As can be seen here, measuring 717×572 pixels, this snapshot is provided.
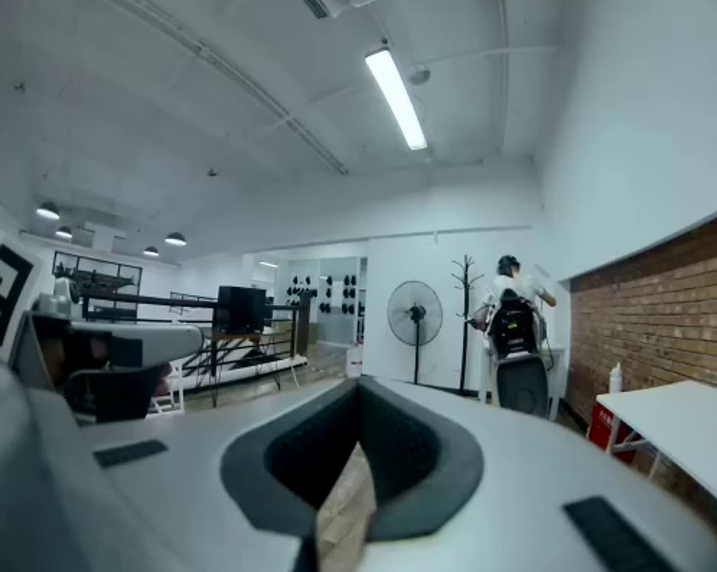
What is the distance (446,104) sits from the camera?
5.949 ft

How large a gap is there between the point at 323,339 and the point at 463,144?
5.14 meters

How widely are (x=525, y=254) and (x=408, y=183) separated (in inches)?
73.29

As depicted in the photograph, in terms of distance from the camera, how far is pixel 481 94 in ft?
5.21

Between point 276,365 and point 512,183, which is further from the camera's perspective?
point 276,365

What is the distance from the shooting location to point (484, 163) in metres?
2.48

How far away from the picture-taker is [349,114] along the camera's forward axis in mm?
2250

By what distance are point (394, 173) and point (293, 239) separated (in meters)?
2.10

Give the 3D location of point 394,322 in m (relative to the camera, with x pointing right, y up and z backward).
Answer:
(0.470, -0.472, -2.801)

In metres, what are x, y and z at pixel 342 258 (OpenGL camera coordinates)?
(-0.412, 0.714, -5.600)

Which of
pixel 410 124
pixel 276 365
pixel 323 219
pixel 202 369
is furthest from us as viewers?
pixel 323 219

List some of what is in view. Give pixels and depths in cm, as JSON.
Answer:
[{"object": "standing fan", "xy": [414, 313], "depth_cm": 256.3}]

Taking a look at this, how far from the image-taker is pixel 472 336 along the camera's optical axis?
2.36m

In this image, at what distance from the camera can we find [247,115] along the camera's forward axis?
2210 mm

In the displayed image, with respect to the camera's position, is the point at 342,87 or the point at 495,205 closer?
the point at 342,87

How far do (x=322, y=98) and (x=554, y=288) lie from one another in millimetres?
3483

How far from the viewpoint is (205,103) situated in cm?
186.4

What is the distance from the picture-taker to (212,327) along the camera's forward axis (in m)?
2.19
